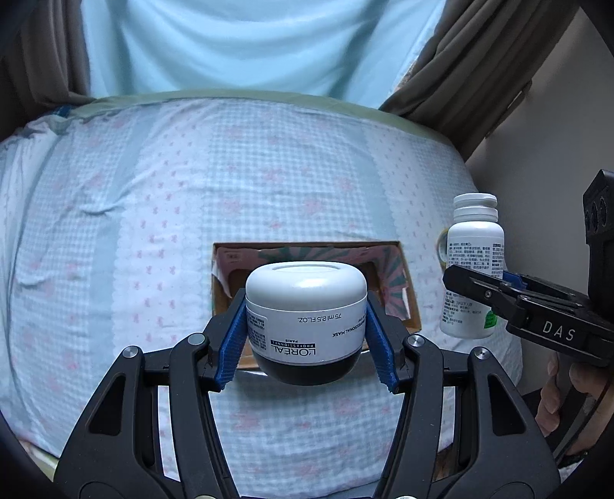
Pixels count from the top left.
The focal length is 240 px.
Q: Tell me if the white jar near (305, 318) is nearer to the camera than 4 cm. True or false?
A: false
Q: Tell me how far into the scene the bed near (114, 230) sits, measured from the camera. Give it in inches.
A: That's 13.7 in.
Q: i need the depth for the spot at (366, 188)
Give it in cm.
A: 54.9 cm or so.
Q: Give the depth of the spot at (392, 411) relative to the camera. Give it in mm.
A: I'd estimate 344 mm.
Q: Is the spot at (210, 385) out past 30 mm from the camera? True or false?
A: true
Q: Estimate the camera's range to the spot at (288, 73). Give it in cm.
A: The camera is 74.9 cm from the spot at (288, 73).
